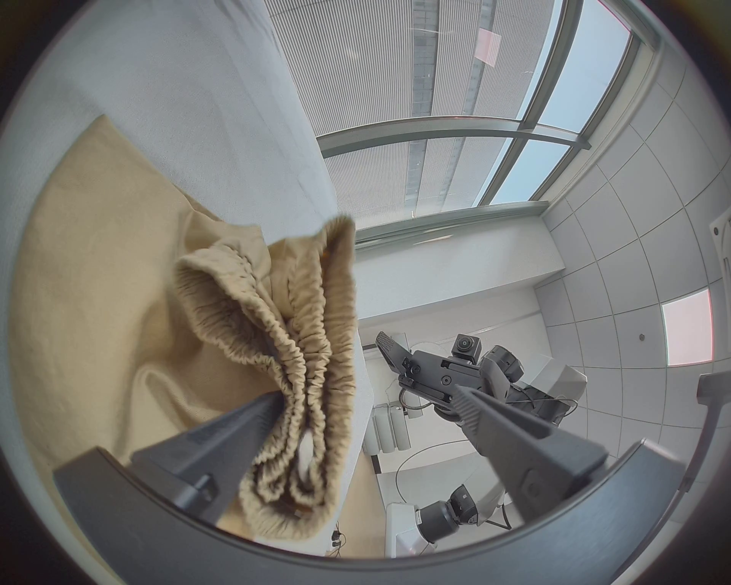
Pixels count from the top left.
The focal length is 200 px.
point (x=359, y=209) camera distance: 178 cm.
point (x=359, y=209) to point (x=367, y=202) straight line: 11 cm.
depth reading for point (x=522, y=308): 246 cm.
nearer the camera, point (x=296, y=156) or point (x=416, y=144): Point (x=296, y=156).
